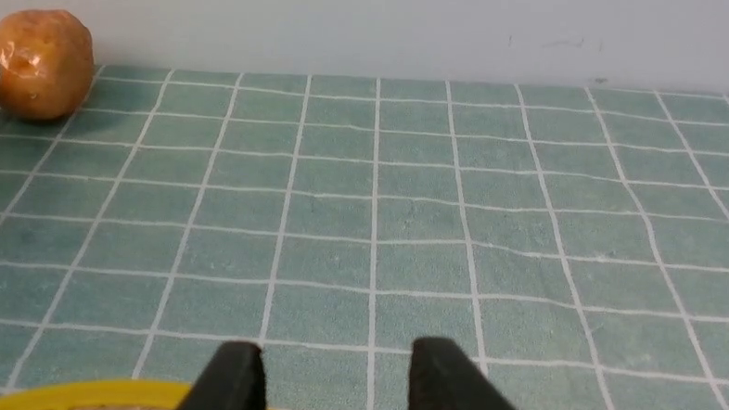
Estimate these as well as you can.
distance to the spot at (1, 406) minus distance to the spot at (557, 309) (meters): -0.091
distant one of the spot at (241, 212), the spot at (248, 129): spot at (248, 129)
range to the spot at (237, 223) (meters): 0.405
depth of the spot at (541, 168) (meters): 0.463
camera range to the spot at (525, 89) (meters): 0.551
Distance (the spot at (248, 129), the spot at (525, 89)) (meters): 0.186
